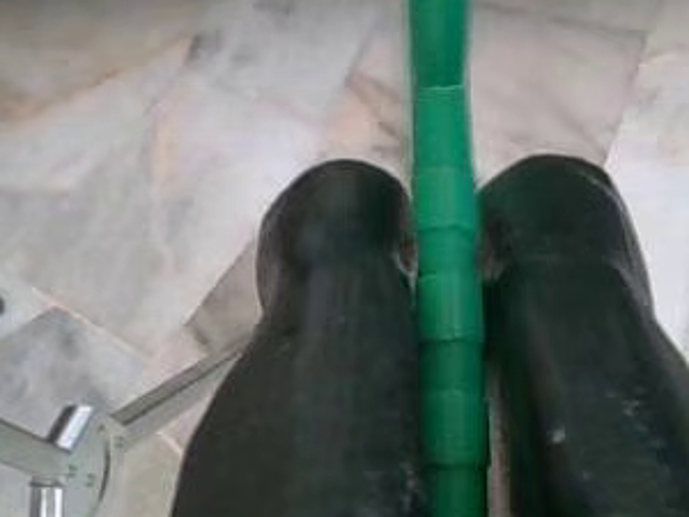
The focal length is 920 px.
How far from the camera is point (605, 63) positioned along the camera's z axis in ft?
3.183

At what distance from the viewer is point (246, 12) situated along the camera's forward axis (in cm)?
109.6

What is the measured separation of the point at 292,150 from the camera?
38.57 inches

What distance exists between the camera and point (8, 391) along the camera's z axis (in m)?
0.886

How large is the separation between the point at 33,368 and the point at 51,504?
0.425 m

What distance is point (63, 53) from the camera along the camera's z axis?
3.666ft

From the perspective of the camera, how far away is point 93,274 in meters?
0.943

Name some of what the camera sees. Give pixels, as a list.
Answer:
- green hanger (437, 86)

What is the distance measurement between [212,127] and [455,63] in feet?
3.103

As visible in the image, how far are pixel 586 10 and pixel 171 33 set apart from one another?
19.27 inches

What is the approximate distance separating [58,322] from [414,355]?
35.14 inches

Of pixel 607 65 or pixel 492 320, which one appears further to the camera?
pixel 607 65

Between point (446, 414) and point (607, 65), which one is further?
point (607, 65)

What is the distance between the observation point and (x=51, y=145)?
1044 mm

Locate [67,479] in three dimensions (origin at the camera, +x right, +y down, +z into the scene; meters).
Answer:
(-0.147, 0.117, 0.506)

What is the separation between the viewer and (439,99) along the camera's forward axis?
0.091 metres

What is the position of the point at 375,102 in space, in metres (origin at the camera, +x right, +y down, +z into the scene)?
(0.034, -0.170, 0.996)
